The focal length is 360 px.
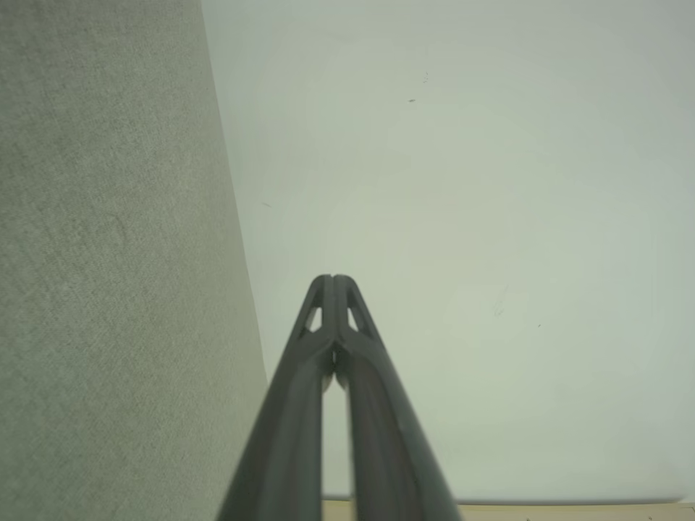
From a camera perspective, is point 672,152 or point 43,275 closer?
point 43,275

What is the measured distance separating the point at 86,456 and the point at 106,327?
69 mm

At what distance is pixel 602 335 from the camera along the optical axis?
2.228 ft

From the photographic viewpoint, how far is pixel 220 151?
1.211 ft

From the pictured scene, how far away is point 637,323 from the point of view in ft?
2.18

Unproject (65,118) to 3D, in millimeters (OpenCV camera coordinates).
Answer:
(-130, -66, 152)

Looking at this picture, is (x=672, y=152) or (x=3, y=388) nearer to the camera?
(x=3, y=388)

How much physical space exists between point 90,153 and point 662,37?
66.2cm

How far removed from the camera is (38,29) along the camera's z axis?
13.7 centimetres

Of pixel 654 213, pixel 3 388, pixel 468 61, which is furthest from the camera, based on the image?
pixel 654 213

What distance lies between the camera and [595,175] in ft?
1.81

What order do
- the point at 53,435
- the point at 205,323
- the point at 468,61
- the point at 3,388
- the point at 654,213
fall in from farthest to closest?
the point at 654,213, the point at 468,61, the point at 205,323, the point at 53,435, the point at 3,388

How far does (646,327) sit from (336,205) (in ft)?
2.01

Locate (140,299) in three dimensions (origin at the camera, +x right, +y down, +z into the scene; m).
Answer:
(-0.131, 0.024, 0.211)

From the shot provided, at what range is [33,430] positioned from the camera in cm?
13.7

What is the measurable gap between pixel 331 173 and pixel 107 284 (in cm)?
41.9

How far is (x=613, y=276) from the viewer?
622mm

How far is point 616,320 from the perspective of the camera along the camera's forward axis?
2.180 ft

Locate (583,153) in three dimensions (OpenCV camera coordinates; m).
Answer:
(0.344, -0.157, 0.538)

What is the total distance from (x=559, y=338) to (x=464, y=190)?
356 millimetres

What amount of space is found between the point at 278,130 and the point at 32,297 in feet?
1.50

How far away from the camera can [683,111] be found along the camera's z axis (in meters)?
0.51
